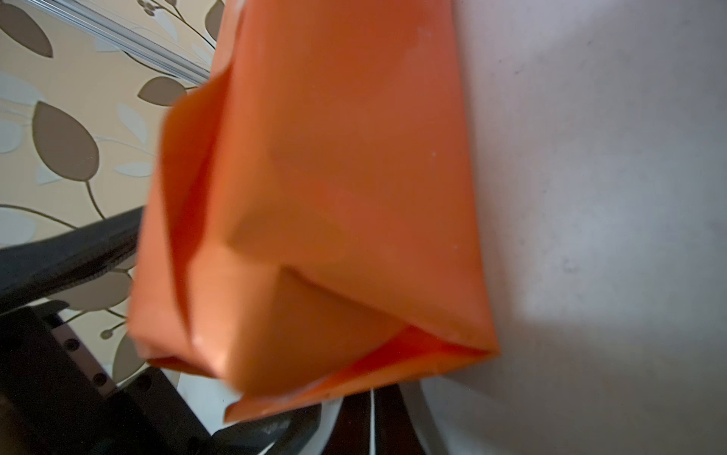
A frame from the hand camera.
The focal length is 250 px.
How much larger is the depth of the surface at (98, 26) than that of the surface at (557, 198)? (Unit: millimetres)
487 millimetres
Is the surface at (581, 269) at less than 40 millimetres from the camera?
No
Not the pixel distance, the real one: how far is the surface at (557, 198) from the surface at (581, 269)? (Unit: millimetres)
17 millimetres
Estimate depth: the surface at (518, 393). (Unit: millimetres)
66 millimetres
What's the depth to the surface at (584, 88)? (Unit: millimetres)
65 millimetres
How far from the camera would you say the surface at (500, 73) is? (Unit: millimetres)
84 millimetres
